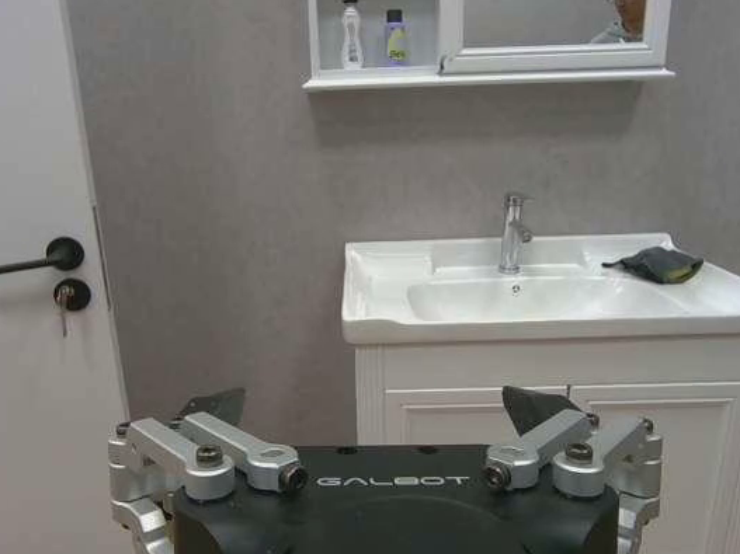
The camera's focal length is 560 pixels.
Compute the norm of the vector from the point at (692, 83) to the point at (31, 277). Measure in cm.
They're about 143.2 cm apart.
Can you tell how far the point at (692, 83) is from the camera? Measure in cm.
Its depth is about 130.5 cm.
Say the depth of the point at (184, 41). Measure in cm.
That's 124.4 cm.
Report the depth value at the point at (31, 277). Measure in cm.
80.3 cm, roughly.
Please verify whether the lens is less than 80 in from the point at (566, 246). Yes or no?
yes
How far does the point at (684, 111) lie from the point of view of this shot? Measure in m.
It's roughly 1.322 m from the lens.
